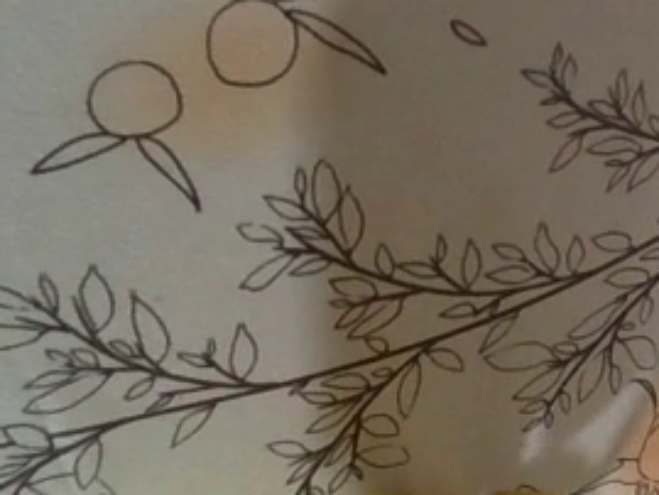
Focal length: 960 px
Less than 7in from the camera: is that where the point at (69, 334) is?
A: Yes B: No
Answer:
A
Less than 2in from the camera: is that where the point at (160, 491) is?
A: No B: Yes
Answer:
A
Less than 3.7in from the camera: is that where the point at (388, 42) is?
A: No B: Yes
Answer:
B
Less than 2in from the camera: is that where the point at (162, 305) is?
A: Yes B: No
Answer:
B
